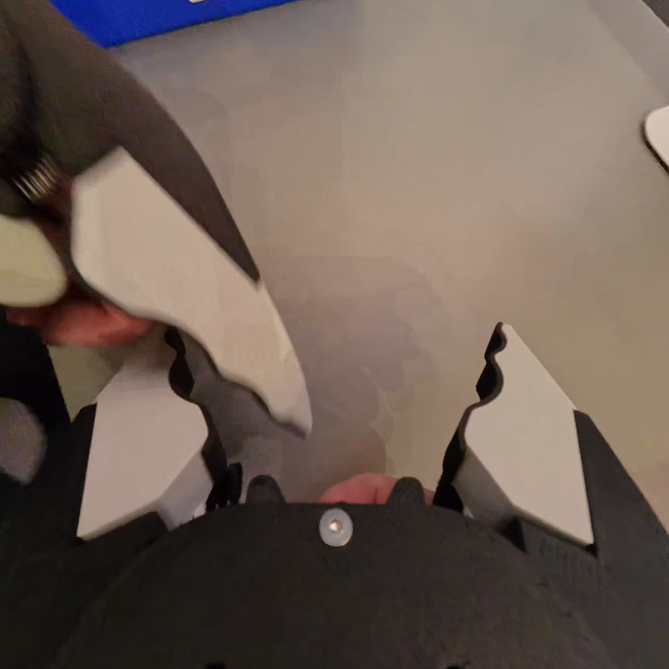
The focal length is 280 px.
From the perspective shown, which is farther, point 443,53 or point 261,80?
point 443,53

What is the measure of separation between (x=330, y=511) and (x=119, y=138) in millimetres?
89

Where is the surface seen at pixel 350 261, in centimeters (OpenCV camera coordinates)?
(1.1, -4.8, 18.4)

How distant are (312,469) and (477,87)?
31.4cm

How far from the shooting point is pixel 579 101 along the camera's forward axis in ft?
0.78

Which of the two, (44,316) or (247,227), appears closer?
(44,316)

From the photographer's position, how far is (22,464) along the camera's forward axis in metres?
0.16

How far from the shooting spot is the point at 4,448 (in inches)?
6.15

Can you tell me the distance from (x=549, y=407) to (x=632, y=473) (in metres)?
0.16

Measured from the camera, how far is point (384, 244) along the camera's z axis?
0.619 feet

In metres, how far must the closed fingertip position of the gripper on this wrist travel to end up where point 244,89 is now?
0.19

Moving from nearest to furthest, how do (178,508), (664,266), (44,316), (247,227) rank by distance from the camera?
1. (178,508)
2. (44,316)
3. (247,227)
4. (664,266)

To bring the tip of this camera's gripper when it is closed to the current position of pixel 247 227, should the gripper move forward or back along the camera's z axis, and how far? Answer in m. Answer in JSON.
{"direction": "forward", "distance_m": 0.030}

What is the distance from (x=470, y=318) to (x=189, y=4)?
0.993 ft

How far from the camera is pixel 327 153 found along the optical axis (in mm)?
202

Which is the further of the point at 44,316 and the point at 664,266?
the point at 664,266

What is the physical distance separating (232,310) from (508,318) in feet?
0.58

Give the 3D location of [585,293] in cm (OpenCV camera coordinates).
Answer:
(17.2, -2.8, 19.2)

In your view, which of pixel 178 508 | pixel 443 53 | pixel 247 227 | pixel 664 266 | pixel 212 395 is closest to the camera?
pixel 178 508

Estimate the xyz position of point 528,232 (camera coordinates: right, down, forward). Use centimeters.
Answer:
(13.9, -7.3, 20.1)

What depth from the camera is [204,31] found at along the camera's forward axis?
0.717ft

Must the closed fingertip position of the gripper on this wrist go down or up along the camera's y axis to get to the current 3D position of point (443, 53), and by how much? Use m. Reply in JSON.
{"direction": "up", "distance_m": 0.221}

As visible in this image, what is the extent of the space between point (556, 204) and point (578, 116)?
9.3cm

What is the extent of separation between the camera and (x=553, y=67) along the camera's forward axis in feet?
0.80

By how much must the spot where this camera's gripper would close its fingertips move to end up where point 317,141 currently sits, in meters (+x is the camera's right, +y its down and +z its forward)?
(-0.013, -0.125, 0.051)

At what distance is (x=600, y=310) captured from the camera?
19.0 centimetres

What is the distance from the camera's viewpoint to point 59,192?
62 mm
